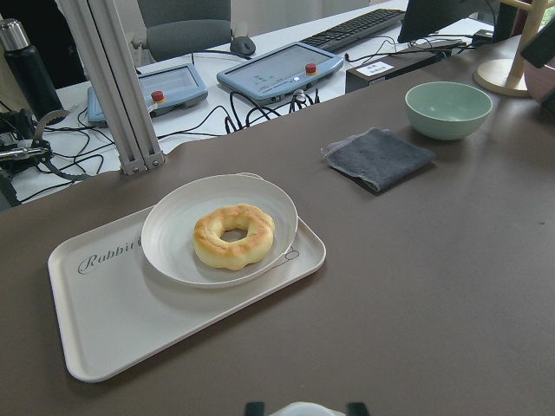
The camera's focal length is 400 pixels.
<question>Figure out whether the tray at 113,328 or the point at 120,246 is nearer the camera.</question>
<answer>The tray at 113,328, it seems.</answer>
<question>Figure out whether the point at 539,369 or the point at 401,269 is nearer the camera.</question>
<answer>The point at 539,369, it seems.</answer>
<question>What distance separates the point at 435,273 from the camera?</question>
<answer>About 18.4 in from the camera.</answer>
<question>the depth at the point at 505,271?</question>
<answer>I'd say 18.3 in.</answer>
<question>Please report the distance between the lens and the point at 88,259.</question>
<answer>20.4 in from the camera.</answer>
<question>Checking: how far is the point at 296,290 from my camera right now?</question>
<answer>It's 18.3 in away.</answer>
